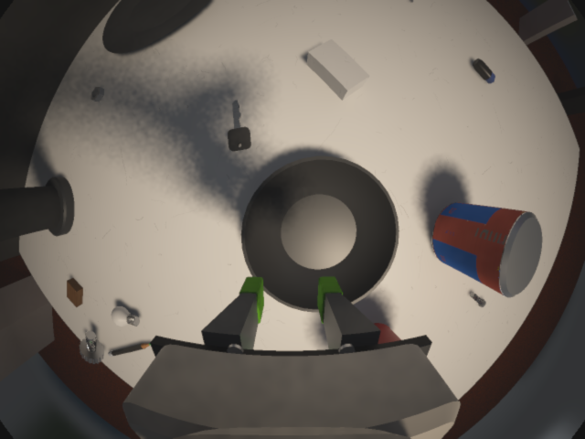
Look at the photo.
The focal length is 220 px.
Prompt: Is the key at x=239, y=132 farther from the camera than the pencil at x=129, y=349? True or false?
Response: False.

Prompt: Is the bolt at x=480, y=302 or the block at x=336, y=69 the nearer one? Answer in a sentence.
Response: Comparing the bolt at x=480, y=302 with the block at x=336, y=69, the nearer to the camera is the block.

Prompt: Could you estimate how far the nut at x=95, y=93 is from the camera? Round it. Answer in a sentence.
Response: The distance between the camera and the nut at x=95, y=93 comes out to 18 cm.

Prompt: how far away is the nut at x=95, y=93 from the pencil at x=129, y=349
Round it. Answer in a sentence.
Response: The actual distance between the pencil at x=129, y=349 and the nut at x=95, y=93 is close to 37 cm.

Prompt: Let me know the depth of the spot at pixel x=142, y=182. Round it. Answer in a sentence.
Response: From where the picture was taken, the spot at pixel x=142, y=182 is about 20 cm away.

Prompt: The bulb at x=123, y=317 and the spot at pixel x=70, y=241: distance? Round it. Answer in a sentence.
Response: The straight-line distance between the bulb at x=123, y=317 and the spot at pixel x=70, y=241 is 15 cm.

